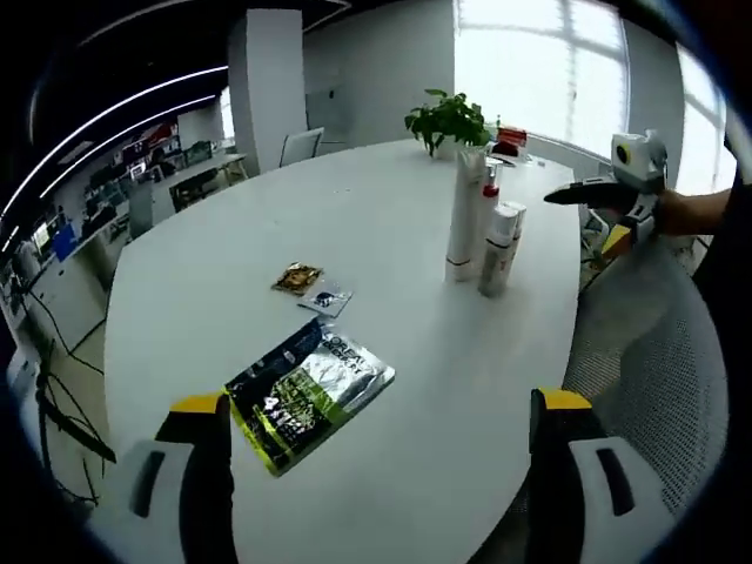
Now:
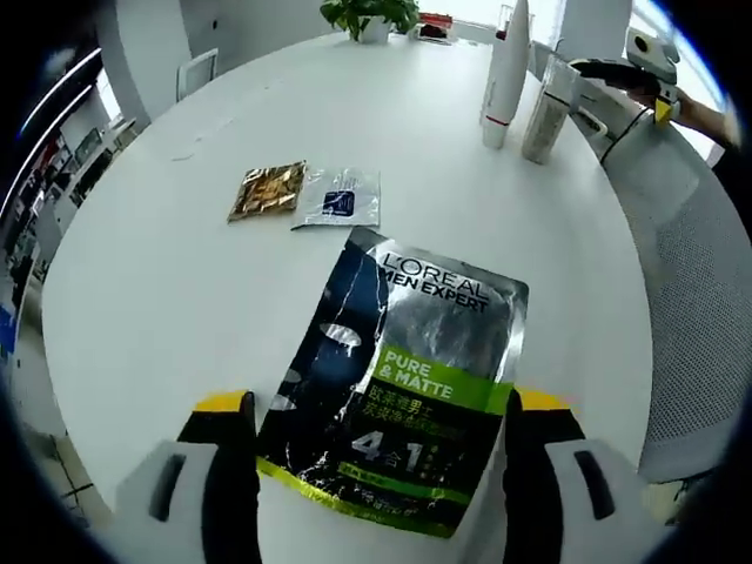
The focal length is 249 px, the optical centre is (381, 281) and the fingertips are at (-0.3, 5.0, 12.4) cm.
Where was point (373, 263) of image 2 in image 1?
[319, 333]
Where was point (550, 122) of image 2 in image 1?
[488, 264]
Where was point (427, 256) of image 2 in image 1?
[347, 339]
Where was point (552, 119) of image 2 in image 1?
[490, 261]
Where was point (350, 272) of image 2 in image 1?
[306, 332]
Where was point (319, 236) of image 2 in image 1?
[306, 313]
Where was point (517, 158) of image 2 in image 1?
[473, 290]
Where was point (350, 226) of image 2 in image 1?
[321, 312]
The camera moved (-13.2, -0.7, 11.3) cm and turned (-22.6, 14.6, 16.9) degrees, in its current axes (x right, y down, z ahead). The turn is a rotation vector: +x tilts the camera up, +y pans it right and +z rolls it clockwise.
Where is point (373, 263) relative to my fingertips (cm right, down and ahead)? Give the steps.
In image 1: (319, 333)
Lens distortion: small
Corrected for the turn = (319, 333) rotated by (22.6, -14.6, -16.9) degrees = (253, 262)
Disparity in x = 253 - 373 = -120 px
Pixels from centre = 253 - 381 = -128 px
Depth = (focal length · move right - pixels from centre · move ahead) / disparity = (249 · (-13.2) - (-128) · 11.3) / (-120) = (-3286.8 - (-1446.4)) / (-120) = -1840.4 / (-120) = 15.3 cm
Right of the camera = (x - centre x) · depth / focal length = (373 - 381) · 15.3 / 249 = -0.5 cm
Down from the camera = (y - centre y) · depth / focal length = (263 - 281) · 15.3 / 249 = -1.1 cm
Offset = (right, down, depth) - fingertips = (-0.5, -1.1, 15.3) - (-0.3, 5.0, 12.4) = (-0.2, -6.1, 2.9) cm
If I closed now, would that point be between the fingertips? no
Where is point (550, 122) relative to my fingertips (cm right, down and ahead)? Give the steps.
In image 1: (488, 264)
Lens distortion: too large to triangulate
Depth by eye ≈ 16.3 cm
Right of the camera ≈ 16.5 cm
Down from the camera ≈ -15.5 cm
Offset = (right, down, depth) - fingertips = (16.5, -15.5, 16.3) - (-0.3, 5.0, 12.4) = (16.8, -20.5, 3.9) cm
If I closed now, would that point be between the fingertips? no
